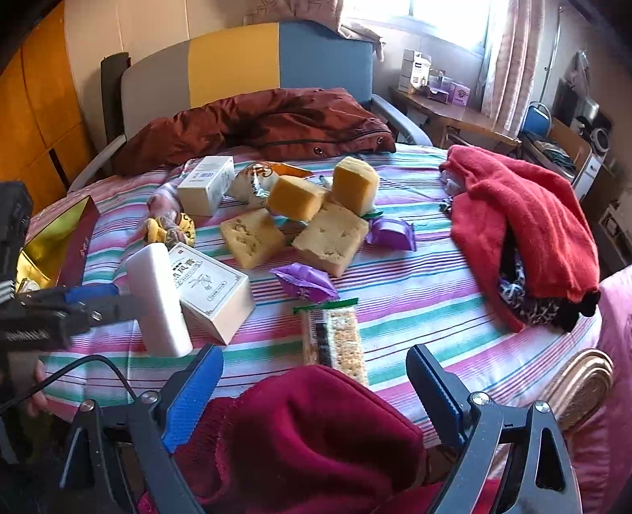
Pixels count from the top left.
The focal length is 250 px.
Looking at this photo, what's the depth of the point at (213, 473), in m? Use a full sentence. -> The depth of the point at (213, 473) is 0.124 meters.
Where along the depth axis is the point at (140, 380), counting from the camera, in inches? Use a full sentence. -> The point at (140, 380) has a depth from the camera of 6.9 inches.
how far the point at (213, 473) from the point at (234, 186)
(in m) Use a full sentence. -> The distance separating the point at (213, 473) and the point at (234, 186) is roughly 0.339 meters.
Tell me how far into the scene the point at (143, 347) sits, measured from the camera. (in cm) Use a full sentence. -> The estimated depth of the point at (143, 347) from the camera is 19.7 centimeters.
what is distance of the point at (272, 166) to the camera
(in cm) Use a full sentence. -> From where the picture was taken, the point at (272, 166) is about 30.3 centimeters away.
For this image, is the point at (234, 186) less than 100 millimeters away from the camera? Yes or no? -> no
